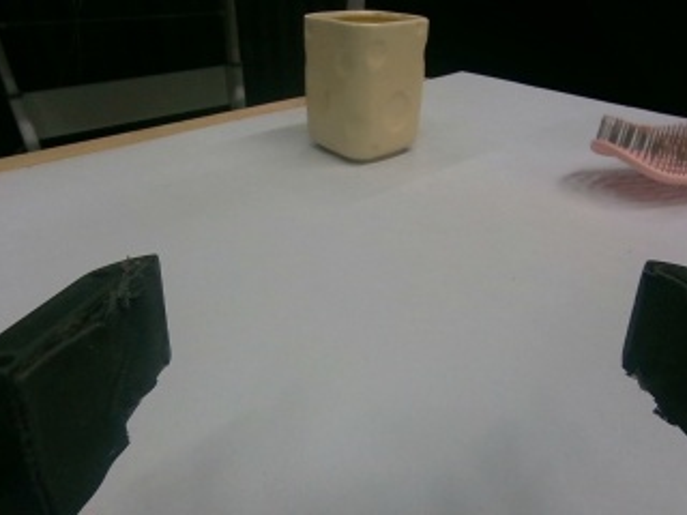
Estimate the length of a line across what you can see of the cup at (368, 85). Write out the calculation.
Actual size ≈ 9.9 cm
Edge pixels: (305, 85), (421, 85)
Apparent size = 421 - 305 = 116 px
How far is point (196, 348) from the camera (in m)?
0.212
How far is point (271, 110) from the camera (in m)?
0.598
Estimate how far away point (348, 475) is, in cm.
16.3
